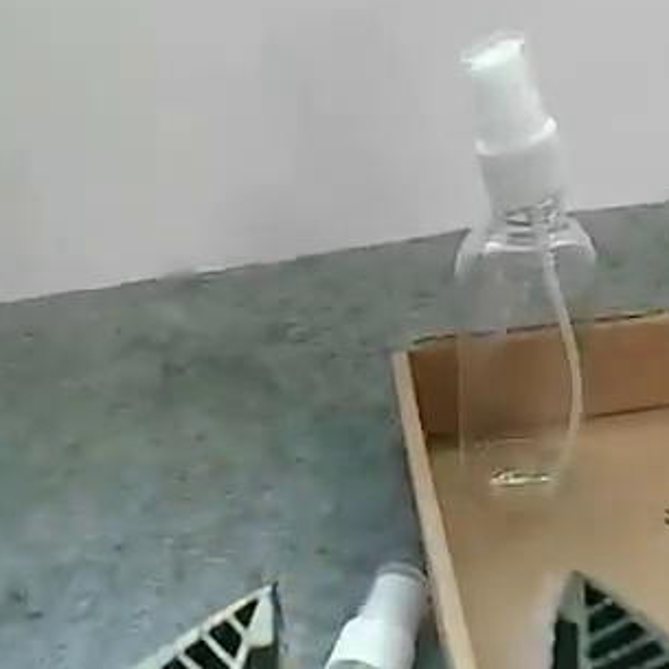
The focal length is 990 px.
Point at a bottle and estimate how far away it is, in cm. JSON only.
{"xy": [523, 268], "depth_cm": 28.1}
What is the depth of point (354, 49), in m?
0.420
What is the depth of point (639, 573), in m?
0.301
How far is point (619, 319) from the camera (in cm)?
33.8
